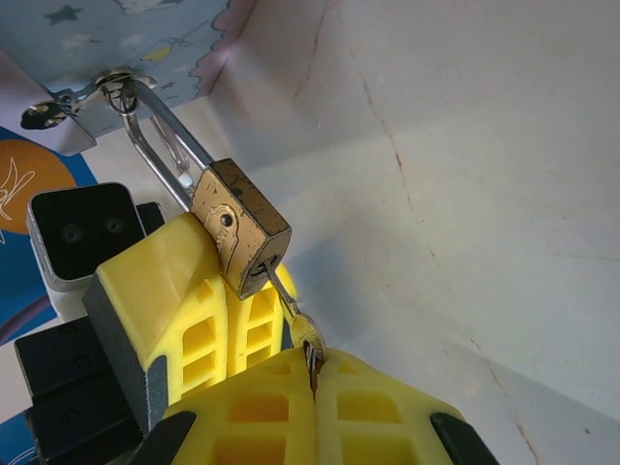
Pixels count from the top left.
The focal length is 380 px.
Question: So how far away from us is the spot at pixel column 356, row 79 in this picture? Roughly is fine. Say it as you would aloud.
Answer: Eight centimetres

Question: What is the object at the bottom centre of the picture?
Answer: Your yellow gripper fingers

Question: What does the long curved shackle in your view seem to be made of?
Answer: Shiny metal

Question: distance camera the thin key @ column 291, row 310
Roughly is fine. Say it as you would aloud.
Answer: Ten centimetres

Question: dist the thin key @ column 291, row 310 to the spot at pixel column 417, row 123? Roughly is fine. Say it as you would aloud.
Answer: Six centimetres

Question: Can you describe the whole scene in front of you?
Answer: My yellow gripper fingers are holding a key at a worn brass padlock, which hangs by its long shackle from a metal clasp on a pastel box decorated with stars. Another yellow gripper and some black and silver equipment are on the left. The pale surface on the right has thin reddish-brown lines running across it.

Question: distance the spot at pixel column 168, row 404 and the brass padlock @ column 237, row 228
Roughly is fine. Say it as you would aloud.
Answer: Six centimetres

